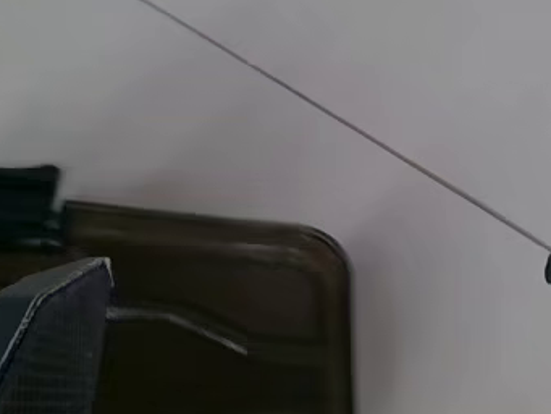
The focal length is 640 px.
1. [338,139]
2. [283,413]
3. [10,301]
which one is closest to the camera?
[10,301]

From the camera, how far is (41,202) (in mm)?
185

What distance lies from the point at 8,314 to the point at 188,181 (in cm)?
13.3

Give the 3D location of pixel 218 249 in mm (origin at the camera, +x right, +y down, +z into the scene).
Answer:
(-17, 13, 186)

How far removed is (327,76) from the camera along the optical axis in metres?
0.24

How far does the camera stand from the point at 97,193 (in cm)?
19.2

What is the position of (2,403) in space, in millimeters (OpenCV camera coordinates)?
(-27, 19, 60)

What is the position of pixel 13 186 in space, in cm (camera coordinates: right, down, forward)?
(-7.8, -0.6, 18.5)

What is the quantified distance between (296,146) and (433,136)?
0.05 meters

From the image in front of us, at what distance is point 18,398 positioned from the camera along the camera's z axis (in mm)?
63

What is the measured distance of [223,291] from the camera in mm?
180

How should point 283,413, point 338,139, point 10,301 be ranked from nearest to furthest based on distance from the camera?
point 10,301
point 283,413
point 338,139

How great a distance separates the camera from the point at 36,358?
6.8cm

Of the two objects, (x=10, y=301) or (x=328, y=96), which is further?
(x=328, y=96)

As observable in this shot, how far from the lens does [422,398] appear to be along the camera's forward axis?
0.17 m

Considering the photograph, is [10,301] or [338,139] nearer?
[10,301]

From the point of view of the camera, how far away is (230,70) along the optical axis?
0.23 m

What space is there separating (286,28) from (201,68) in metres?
0.04

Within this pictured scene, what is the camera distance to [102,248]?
0.18 metres

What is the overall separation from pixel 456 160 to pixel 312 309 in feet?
0.28

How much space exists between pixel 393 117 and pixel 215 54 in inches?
2.70

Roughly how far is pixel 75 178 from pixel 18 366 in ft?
0.45
